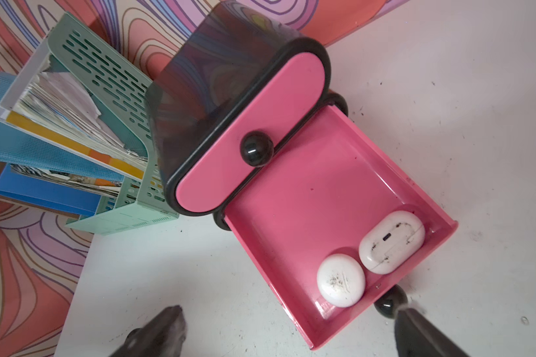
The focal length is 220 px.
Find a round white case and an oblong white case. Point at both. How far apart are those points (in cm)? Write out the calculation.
Round white case: pixel (340, 279), depth ≈ 22.3 cm
Oblong white case: pixel (390, 241), depth ≈ 21.1 cm
Gap across the image ≈ 6.0 cm
Depth gap = 22.3 - 21.1 = 1.2 cm
Total distance = √(gap across the image² + depth gap²) = √(6.0² + 1.2²) = 6.1 cm
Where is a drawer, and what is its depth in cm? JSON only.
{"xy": [296, 191], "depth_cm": 27.0}
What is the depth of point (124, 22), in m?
0.434
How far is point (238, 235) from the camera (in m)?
0.252
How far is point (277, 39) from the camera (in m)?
0.189
